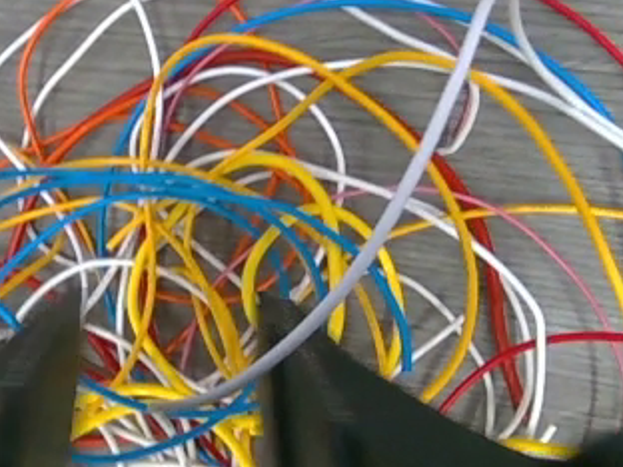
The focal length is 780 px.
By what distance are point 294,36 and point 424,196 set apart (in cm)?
5.3

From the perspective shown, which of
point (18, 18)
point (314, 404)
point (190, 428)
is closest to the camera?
point (314, 404)

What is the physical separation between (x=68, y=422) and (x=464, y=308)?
11.9 centimetres

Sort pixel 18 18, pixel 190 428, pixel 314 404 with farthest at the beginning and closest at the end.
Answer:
pixel 18 18 → pixel 190 428 → pixel 314 404

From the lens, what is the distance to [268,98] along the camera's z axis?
0.205 m

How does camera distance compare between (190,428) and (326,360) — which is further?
(190,428)

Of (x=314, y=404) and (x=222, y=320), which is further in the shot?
(x=222, y=320)

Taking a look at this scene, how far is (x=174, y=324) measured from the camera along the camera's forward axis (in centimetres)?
21.1

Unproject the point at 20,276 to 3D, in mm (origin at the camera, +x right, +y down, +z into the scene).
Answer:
(-81, 12, 210)

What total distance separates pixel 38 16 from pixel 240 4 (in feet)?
0.191

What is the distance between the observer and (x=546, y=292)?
0.208 meters

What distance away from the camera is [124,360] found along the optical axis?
7.80 inches

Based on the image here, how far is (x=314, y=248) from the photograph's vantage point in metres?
0.199

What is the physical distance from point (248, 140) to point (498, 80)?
0.207 ft

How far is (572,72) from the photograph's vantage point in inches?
8.03

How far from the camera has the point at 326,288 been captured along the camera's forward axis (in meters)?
0.201

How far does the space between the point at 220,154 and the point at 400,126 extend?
0.151ft

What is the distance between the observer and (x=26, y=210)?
21.3 centimetres

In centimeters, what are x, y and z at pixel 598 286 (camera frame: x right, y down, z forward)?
(7.0, 1.3, 20.6)

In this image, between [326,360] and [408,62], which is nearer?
[326,360]

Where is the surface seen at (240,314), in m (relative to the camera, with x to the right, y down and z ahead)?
(-0.019, 0.021, 0.204)

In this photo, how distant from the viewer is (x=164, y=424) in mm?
198

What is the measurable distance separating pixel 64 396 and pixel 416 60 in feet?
0.392
